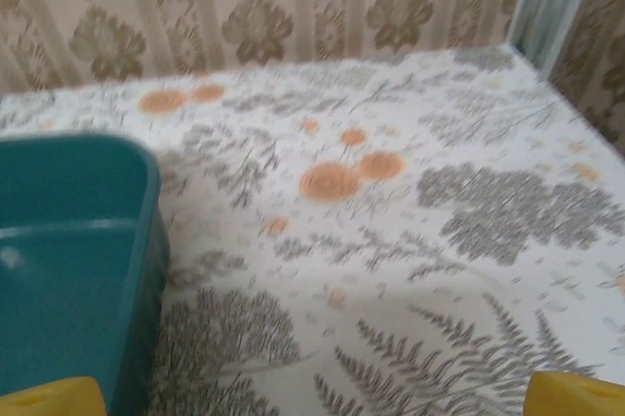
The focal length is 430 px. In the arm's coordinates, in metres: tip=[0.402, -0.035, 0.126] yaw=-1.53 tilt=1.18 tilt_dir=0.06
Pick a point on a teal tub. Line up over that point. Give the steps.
Teal tub: at (62, 241)
Where the gripper would land: below the image
Error right in the image ≈ -0.160 m
Error up in the image ≈ 0.141 m
Image right, in the arm's axes = (cos(yaw), sin(yaw)) = (cos(-1.53), sin(-1.53)) = (0.041, -0.999)
Image up, in the arm's axes = (-sin(yaw), cos(yaw)) = (0.999, 0.041)
Move = error right × image right + error up × image up = -0.160 × (0.041, -0.999) + 0.141 × (0.999, 0.041) = (0.134, 0.166) m
Target = tip + move = (0.402, -0.035) + (0.134, 0.166) = (0.536, 0.131) m
Length of the move = √(0.134² + 0.166²) = 0.213 m
Lined up before the move (within 0.02 m)? 0.213 ≥ 0.02, so no
